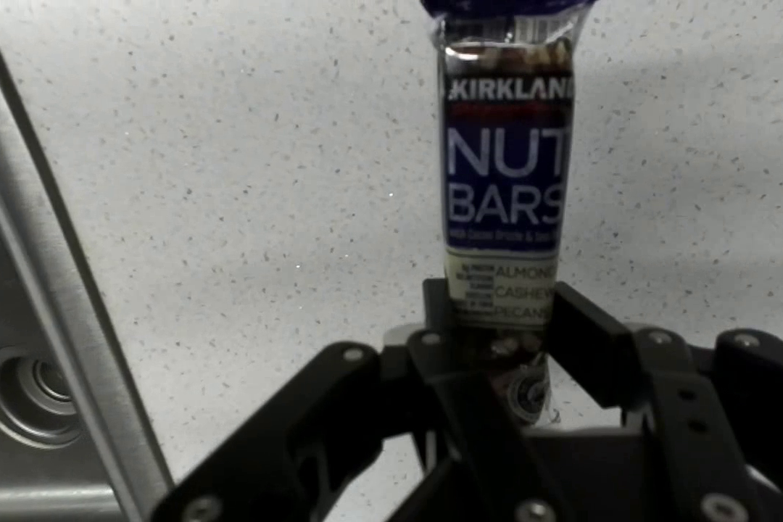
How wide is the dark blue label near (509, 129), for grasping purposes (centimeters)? About 2.9 centimeters across.
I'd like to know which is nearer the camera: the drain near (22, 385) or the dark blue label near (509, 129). The dark blue label is nearer.
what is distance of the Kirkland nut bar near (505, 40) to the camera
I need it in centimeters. Its depth is about 11.8 centimeters.
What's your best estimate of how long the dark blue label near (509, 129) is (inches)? About 1.7 inches.
